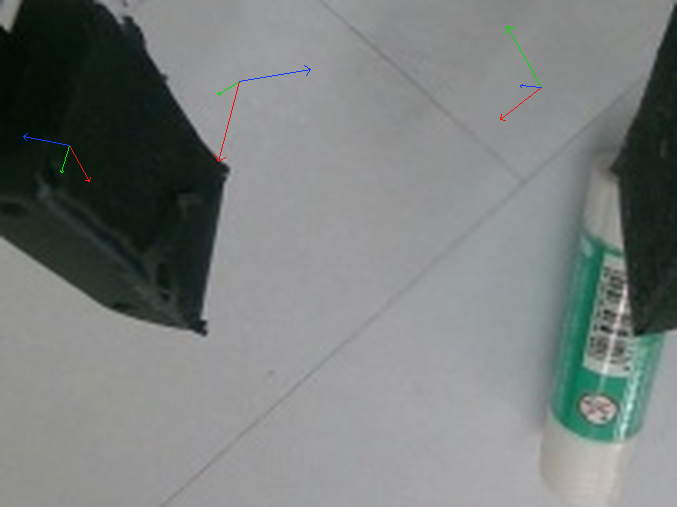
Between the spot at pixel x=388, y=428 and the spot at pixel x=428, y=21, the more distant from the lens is the spot at pixel x=388, y=428.
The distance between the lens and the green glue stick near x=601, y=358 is seventeen centimetres.
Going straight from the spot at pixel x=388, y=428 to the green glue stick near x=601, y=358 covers eight centimetres.
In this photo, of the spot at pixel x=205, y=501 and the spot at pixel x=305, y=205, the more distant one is the spot at pixel x=205, y=501.
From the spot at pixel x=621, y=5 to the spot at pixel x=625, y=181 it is five centimetres.
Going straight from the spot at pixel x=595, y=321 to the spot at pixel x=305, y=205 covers eight centimetres.
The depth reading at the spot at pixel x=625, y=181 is eleven centimetres.
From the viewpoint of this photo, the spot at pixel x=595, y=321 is sixteen centimetres away.
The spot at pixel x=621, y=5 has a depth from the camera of fourteen centimetres.
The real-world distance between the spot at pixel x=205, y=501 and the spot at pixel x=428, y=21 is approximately seventeen centimetres.
